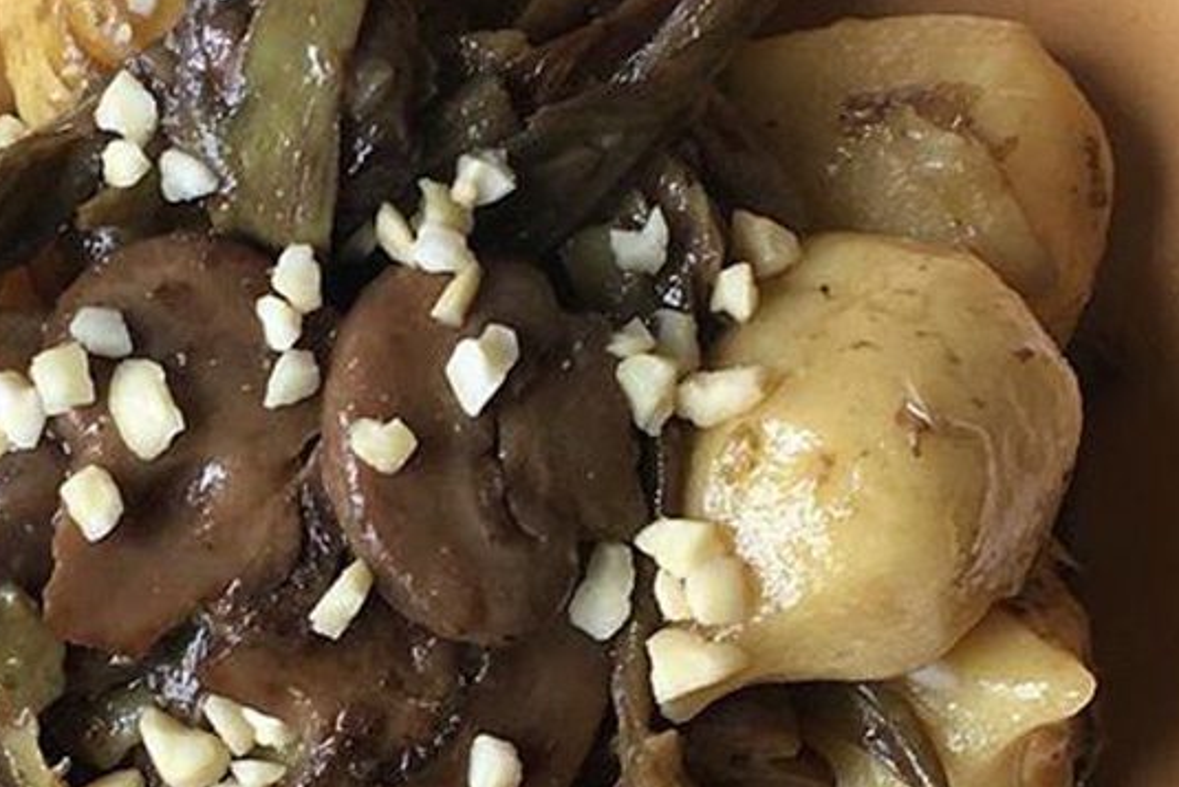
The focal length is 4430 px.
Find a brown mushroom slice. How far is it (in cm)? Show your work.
Location: (203, 466)
Edges: (146, 651), (206, 241)
Span in the image = sqrt((206 - 146)**2 + (651 - 241)**2) = 414 px
Real span ~ 3.2 cm
Distance from the camera = focal length * real span / span in the image = 4430 * 3.2 / 414 = 34.2 cm
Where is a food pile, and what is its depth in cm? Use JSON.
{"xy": [258, 508], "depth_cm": 34.6}
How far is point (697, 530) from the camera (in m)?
0.342
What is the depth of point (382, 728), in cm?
34.7
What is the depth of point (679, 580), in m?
0.343
